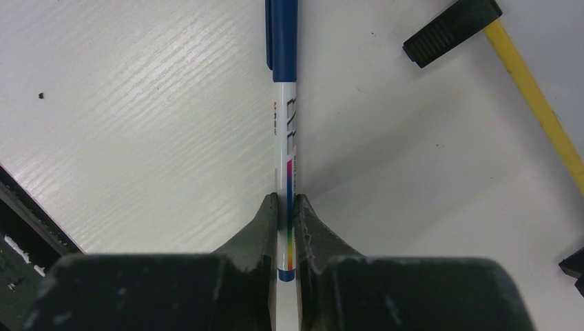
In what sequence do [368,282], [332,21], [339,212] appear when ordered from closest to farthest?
1. [368,282]
2. [332,21]
3. [339,212]

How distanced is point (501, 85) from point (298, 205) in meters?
0.115

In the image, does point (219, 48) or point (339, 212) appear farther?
point (339, 212)

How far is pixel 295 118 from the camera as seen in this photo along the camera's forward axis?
137 millimetres

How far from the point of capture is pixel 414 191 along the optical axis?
154mm

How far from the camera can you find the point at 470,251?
164 millimetres

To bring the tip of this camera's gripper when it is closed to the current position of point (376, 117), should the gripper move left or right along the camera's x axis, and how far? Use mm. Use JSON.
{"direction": "right", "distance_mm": 43}

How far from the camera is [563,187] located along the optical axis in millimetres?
157

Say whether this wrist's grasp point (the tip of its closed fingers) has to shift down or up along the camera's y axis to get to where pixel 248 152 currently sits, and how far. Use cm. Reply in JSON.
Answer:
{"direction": "up", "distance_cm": 2.4}

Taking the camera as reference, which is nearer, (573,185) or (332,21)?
(332,21)

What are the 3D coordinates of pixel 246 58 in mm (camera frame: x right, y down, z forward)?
(-20, -49, 137)

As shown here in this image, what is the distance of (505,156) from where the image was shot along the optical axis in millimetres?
152

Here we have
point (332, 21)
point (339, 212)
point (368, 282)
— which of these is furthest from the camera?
point (339, 212)

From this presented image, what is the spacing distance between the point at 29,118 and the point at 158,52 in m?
0.071

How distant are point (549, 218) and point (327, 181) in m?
0.125

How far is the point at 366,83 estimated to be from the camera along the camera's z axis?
0.463 ft

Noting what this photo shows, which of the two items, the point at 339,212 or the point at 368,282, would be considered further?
the point at 339,212

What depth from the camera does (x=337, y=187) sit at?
0.152 metres

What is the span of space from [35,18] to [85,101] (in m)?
0.039

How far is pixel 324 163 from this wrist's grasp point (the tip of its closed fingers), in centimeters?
2.6

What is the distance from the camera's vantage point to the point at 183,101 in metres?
0.140

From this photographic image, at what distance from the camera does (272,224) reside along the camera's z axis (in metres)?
0.104

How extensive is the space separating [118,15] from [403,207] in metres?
0.164

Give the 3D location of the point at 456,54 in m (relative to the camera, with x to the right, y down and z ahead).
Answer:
(0.078, -0.053, 0.139)

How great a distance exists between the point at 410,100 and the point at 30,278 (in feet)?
0.714

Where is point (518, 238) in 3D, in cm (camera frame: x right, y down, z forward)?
(12.6, 4.0, 16.3)

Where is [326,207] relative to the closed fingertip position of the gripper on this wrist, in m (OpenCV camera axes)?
(0.020, 0.005, 0.005)
